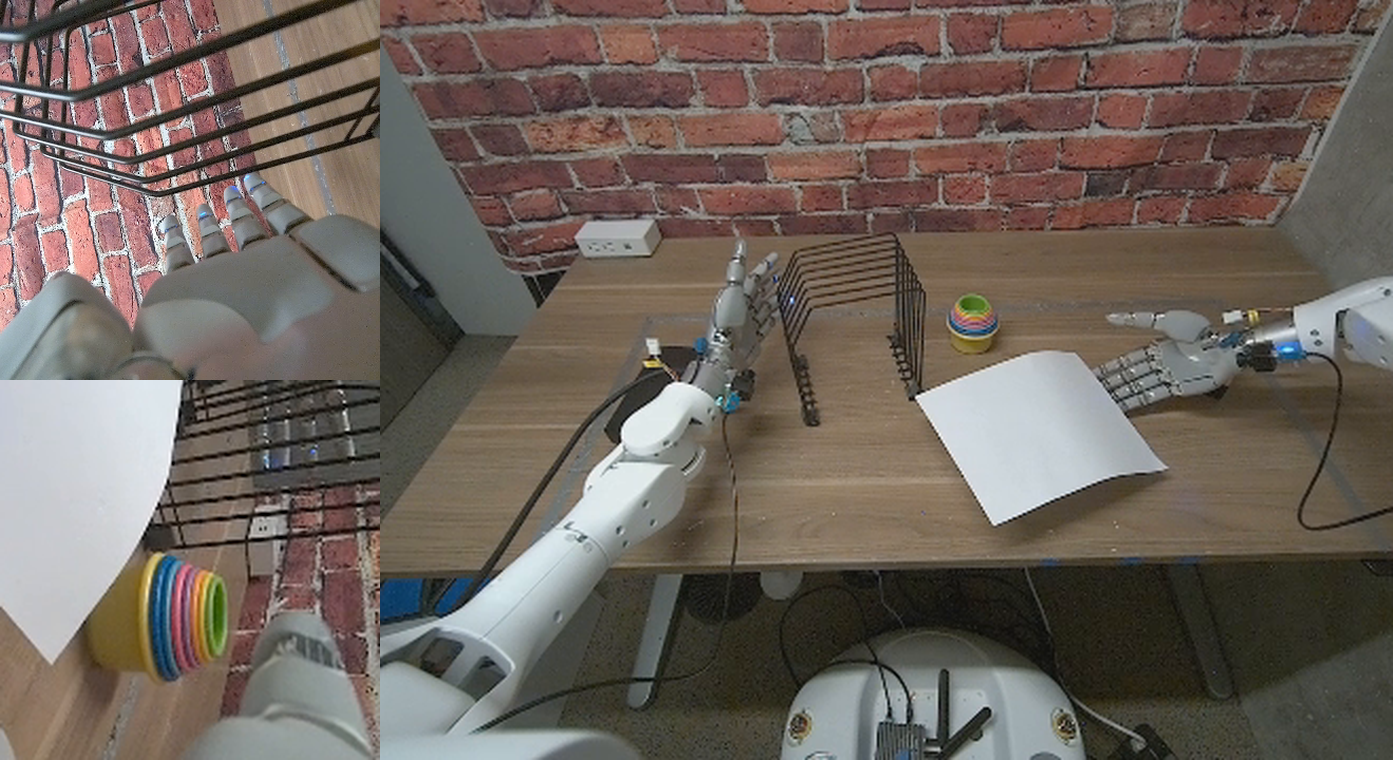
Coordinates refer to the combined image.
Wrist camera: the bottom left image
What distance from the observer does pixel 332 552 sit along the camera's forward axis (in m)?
1.126

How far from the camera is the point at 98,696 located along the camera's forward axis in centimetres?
37.0

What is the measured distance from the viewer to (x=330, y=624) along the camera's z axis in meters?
0.932

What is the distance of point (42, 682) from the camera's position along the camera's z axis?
0.961 feet

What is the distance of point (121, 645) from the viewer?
1.137 feet

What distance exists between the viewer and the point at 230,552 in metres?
0.897

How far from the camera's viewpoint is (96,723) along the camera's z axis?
1.192ft

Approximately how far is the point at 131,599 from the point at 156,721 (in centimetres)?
19.6

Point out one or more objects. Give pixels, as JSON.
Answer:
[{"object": "coloured rings", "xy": [172, 619]}, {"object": "holder", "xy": [323, 383]}]

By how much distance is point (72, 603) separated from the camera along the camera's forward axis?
21.5 cm

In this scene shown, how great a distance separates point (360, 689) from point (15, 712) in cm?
62.0

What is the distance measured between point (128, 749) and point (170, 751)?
12.2cm

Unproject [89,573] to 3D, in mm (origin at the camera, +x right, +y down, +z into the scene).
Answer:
(-42, 1, 219)

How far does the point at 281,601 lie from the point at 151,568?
0.679 metres

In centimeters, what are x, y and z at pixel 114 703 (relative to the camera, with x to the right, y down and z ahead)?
(-5.6, 9.5, 40.1)
